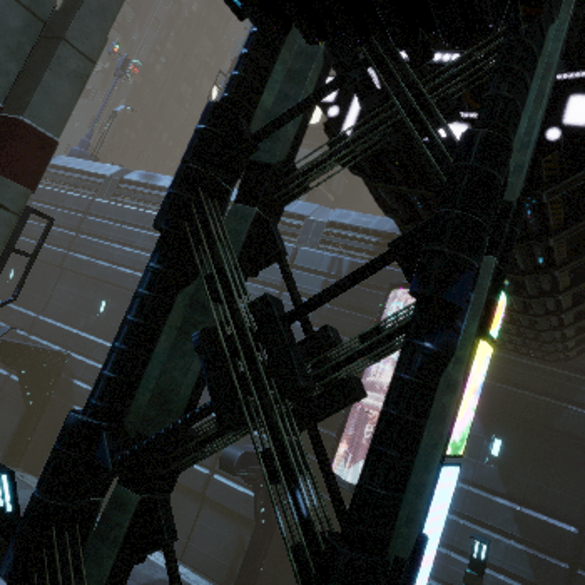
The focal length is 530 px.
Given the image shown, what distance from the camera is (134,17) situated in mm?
56244

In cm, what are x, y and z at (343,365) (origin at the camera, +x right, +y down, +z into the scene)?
(52, 68, 503)

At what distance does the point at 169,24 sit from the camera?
5732cm

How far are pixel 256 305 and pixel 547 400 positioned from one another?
1356 cm

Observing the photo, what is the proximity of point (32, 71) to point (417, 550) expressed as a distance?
36.1 ft

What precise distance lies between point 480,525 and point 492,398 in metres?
3.66

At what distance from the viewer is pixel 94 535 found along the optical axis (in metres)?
5.48

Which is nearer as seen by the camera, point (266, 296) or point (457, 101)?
point (266, 296)

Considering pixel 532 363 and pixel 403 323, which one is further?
pixel 532 363

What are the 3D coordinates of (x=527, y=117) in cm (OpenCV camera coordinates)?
(193, -143, 408)

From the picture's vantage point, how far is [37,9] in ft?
34.3

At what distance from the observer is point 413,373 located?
3.56m

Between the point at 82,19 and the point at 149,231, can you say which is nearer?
the point at 82,19

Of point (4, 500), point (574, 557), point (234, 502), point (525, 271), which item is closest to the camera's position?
point (4, 500)

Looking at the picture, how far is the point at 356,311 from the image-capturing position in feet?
62.6

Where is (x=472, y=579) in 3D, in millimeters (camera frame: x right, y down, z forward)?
(3734, 5855, 10644)

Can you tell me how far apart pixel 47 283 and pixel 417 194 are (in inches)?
975

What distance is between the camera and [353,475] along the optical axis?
17292 millimetres

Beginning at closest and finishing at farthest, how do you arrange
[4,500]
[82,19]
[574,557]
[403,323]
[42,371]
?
[403,323]
[4,500]
[82,19]
[574,557]
[42,371]

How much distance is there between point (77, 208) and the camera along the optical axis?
27841 mm

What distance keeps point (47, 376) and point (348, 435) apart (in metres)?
13.5

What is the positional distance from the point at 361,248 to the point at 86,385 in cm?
1302

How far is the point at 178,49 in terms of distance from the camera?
6072 centimetres
